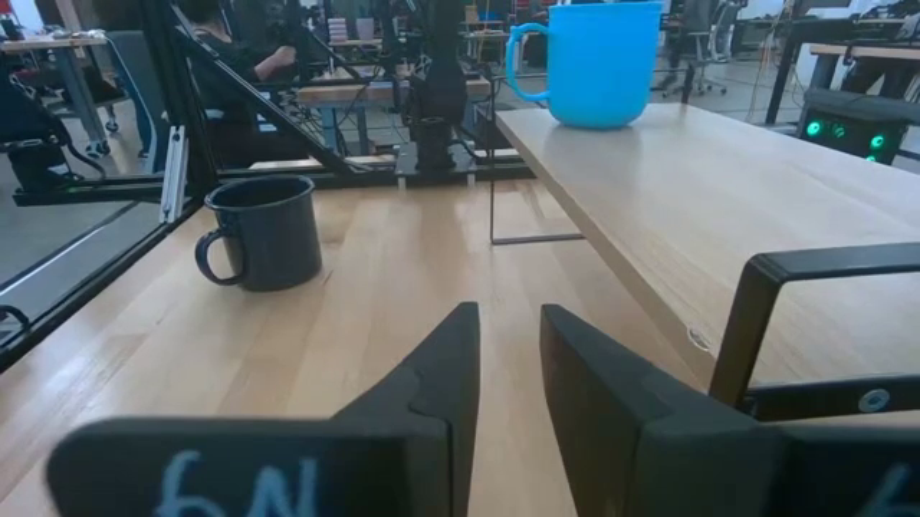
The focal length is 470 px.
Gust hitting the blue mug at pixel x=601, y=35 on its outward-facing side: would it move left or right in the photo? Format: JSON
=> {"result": "left"}
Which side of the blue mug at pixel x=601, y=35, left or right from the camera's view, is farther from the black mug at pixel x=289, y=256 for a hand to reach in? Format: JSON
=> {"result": "right"}
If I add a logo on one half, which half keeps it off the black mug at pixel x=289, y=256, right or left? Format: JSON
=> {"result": "right"}
